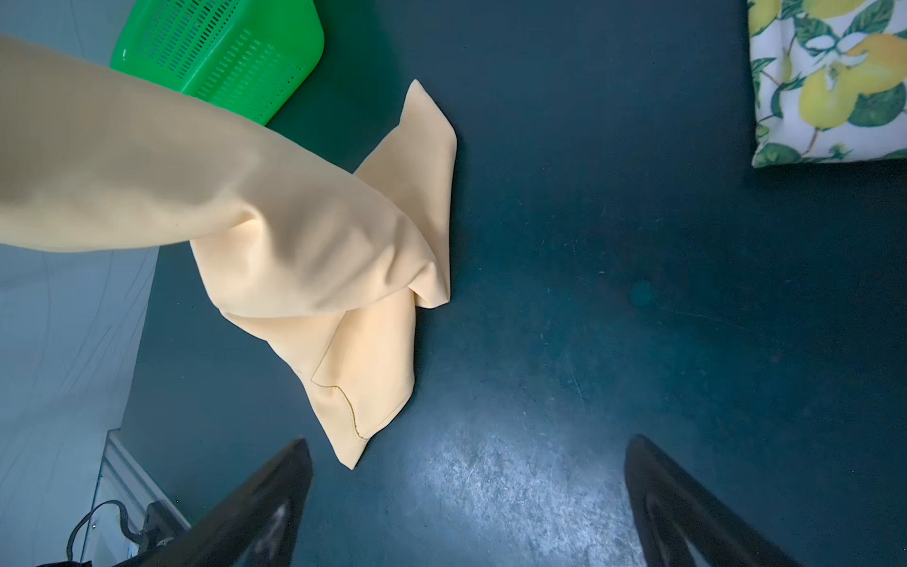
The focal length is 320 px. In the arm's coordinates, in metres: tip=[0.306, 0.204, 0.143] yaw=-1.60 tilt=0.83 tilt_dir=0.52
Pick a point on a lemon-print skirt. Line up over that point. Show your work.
Lemon-print skirt: at (829, 83)
Going straight down, the gripper lands at: (562, 397)
Error right in the picture ≈ 0.135 m
Error up in the picture ≈ 0.137 m
Picture right, in the arm's axes = (cos(yaw), sin(yaw)) = (cos(-1.60), sin(-1.60)) = (-0.029, -1.000)
Picture up, in the arm's axes = (-sin(yaw), cos(yaw)) = (1.000, -0.029)
Move = error right × picture right + error up × picture up = 0.135 × (-0.029, -1.000) + 0.137 × (1.000, -0.029) = (0.133, -0.139) m
New position = tip + move = (0.306, 0.204) + (0.133, -0.139) = (0.439, 0.065) m
Length of the move = √(0.133² + (-0.139)²) = 0.192 m
Lined up before the move (within 0.02 m)? 0.192 ≥ 0.02, so no
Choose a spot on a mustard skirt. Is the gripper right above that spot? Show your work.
Mustard skirt: at (319, 246)
Going straight down, the gripper lands at: (562, 397)
Error right in the picture ≈ -0.095 m
Error up in the picture ≈ 0.080 m
Picture right, in the arm's axes = (cos(yaw), sin(yaw)) = (cos(-1.60), sin(-1.60)) = (-0.029, -1.000)
Picture up, in the arm's axes = (-sin(yaw), cos(yaw)) = (1.000, -0.029)
Move = error right × picture right + error up × picture up = -0.095 × (-0.029, -1.000) + 0.080 × (1.000, -0.029) = (0.083, 0.093) m
New position = tip + move = (0.306, 0.204) + (0.083, 0.093) = (0.389, 0.297) m
Length of the move = √(0.083² + 0.093²) = 0.125 m
Lined up (within 0.02 m)? 0.125 ≥ 0.02, so no
